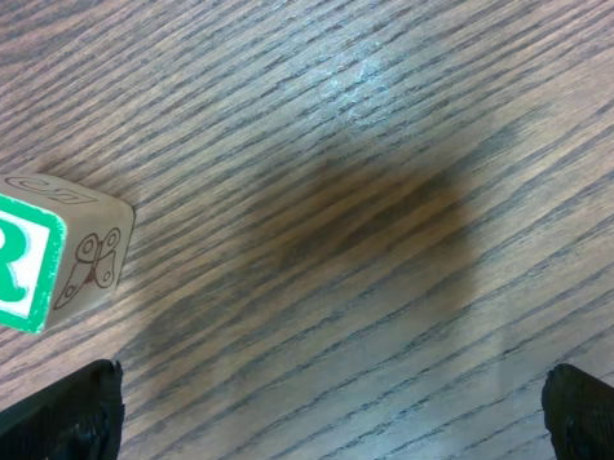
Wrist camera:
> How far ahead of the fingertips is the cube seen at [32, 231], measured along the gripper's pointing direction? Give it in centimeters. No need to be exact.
1cm ahead.
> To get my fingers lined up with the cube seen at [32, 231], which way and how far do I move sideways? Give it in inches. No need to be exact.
3in to the left to line up with the cube seen at [32, 231].
